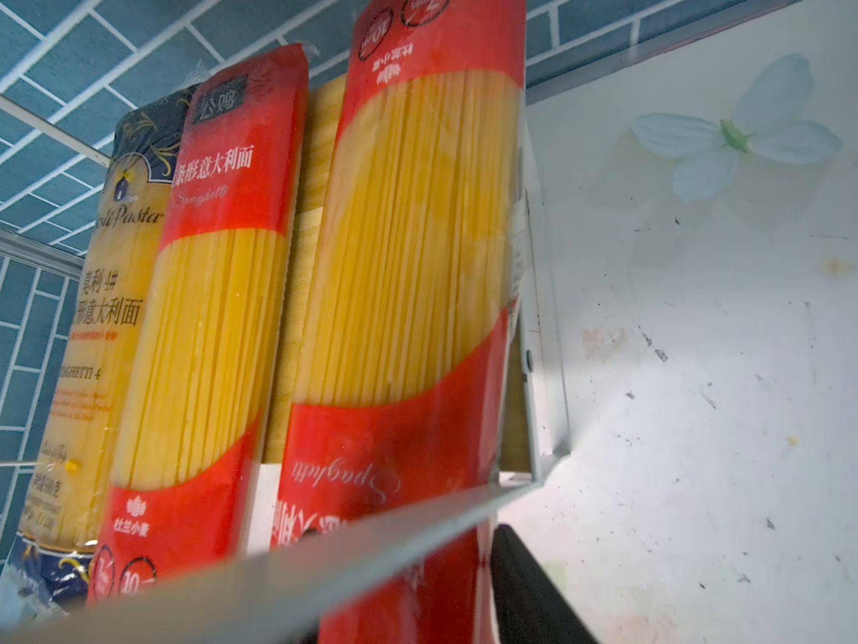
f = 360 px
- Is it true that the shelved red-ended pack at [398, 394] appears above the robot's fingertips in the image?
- yes
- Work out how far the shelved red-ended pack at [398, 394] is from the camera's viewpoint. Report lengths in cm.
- 11 cm
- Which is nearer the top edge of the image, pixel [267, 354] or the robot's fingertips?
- pixel [267, 354]
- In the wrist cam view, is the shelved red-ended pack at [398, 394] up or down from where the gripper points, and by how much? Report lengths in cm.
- 2 cm up
